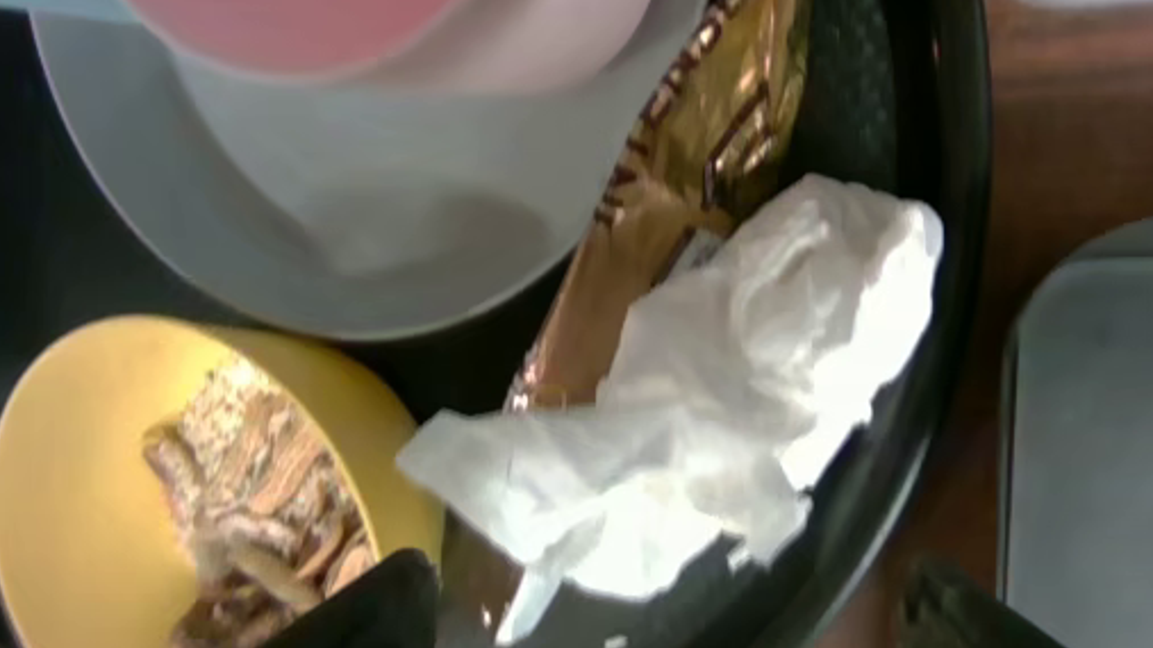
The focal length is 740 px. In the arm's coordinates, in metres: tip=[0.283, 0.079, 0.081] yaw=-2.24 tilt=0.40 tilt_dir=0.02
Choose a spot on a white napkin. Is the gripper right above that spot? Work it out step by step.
White napkin: pixel (606, 487)
Spot straight below the gripper: (716, 494)
Error right in the image: about -0.018 m
Error up in the image: about 0.002 m
Image right, in the arm's axes = (cos(yaw), sin(yaw)) = (cos(-2.24), sin(-2.24)) = (-0.620, -0.784)
Image up, in the arm's axes = (-sin(yaw), cos(yaw)) = (0.784, -0.620)
Move = error right * image right + error up * image up = -0.018 * (-0.620, -0.784) + 0.002 * (0.784, -0.620) = (0.013, 0.013) m
Target = tip + move = (0.283, 0.079) + (0.013, 0.013) = (0.296, 0.092) m
Distance to move = sqrt(0.013^2 + 0.013^2) = 0.018 m
Lined up (within 0.02 m)? 0.018 < 0.02, so yes
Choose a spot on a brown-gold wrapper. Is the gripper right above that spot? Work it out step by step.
Brown-gold wrapper: pixel (697, 169)
Spot straight below the gripper: (716, 494)
Error right in the image: about -0.010 m
Error up in the image: about 0.058 m
Image right, in the arm's axes = (cos(yaw), sin(yaw)) = (cos(-2.24), sin(-2.24)) = (-0.620, -0.784)
Image up, in the arm's axes = (-sin(yaw), cos(yaw)) = (0.784, -0.620)
Move = error right * image right + error up * image up = -0.010 * (-0.620, -0.784) + 0.058 * (0.784, -0.620) = (0.052, -0.028) m
Target = tip + move = (0.283, 0.079) + (0.052, -0.028) = (0.335, 0.051) m
Distance to move = sqrt(0.052^2 + (-0.028)^2) = 0.059 m
Lined up (within 0.02 m)? 0.059 >= 0.02, so no
